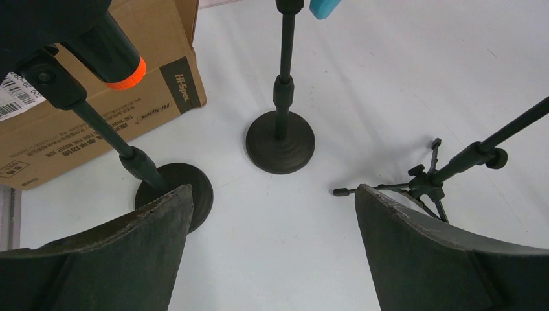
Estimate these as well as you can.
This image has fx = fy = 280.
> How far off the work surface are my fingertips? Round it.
25 centimetres
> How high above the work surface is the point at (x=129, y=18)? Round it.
20 centimetres
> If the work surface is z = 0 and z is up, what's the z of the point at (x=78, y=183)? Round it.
0 centimetres
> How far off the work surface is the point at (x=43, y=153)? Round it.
7 centimetres
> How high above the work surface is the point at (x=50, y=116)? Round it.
12 centimetres
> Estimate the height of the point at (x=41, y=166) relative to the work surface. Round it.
5 centimetres
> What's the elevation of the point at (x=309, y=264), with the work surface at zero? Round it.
0 centimetres
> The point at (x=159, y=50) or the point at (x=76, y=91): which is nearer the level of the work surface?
the point at (x=159, y=50)
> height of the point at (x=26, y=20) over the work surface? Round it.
30 centimetres
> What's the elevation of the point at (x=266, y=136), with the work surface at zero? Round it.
2 centimetres
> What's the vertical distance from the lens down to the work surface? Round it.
39 centimetres
